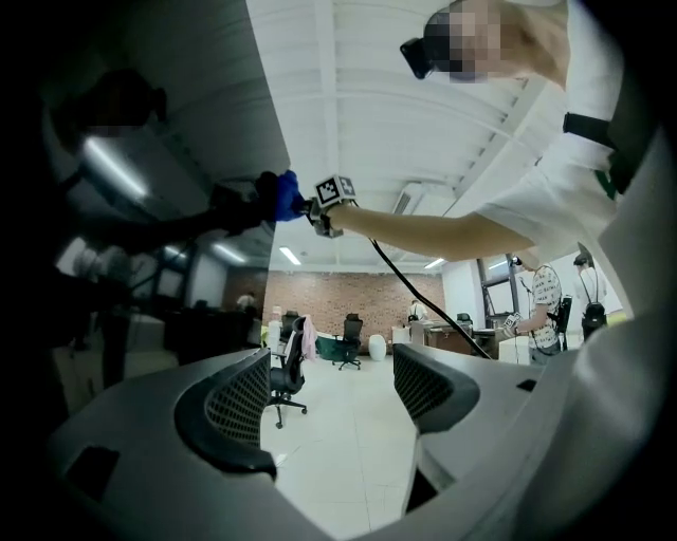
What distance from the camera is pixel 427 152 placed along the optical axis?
141.9 centimetres

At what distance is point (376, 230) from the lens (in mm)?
359

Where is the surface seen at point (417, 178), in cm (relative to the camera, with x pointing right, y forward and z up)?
(102.7, 180.5, 119.2)

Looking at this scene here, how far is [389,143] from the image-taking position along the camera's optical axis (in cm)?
139.1

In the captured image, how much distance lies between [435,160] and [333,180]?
1.937 m

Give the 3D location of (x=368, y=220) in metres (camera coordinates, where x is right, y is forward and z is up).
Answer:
(0.069, 0.359, 0.113)

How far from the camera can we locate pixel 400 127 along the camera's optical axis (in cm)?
119.6

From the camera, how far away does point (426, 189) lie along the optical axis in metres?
1.861

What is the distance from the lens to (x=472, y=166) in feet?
4.700

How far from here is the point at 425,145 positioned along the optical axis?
52.61 inches

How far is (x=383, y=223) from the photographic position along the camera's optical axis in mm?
348

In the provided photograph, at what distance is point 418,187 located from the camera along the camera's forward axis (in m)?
1.868

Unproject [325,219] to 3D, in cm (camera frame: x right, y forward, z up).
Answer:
(-3.6, 40.3, 12.9)
